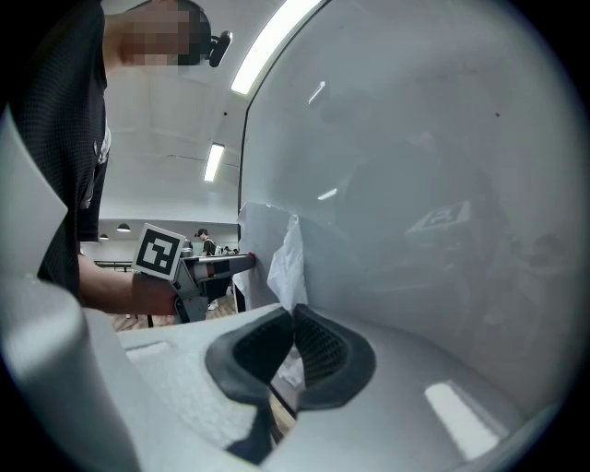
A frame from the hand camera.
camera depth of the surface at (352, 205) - 3.8 inches
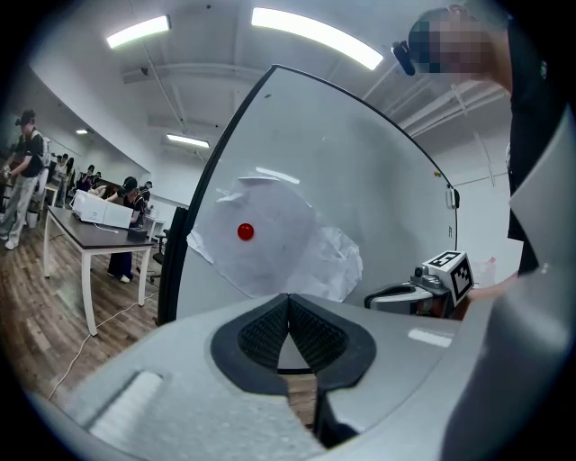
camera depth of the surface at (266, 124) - 11.2 inches
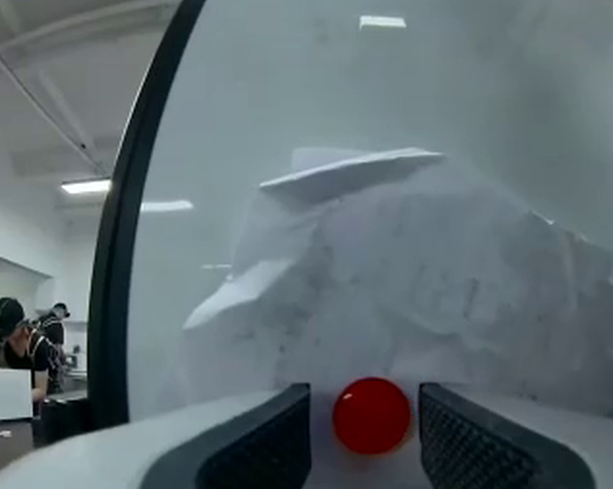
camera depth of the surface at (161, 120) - 6.6 inches
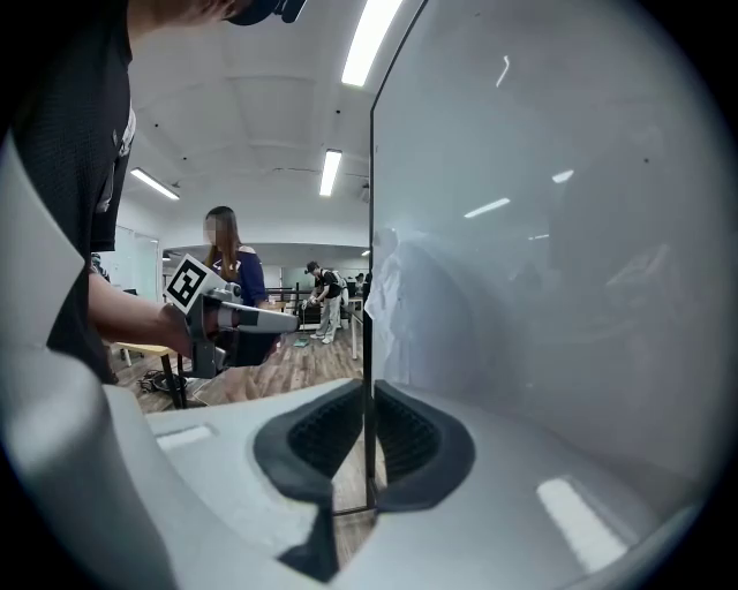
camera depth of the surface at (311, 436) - 2.3 inches
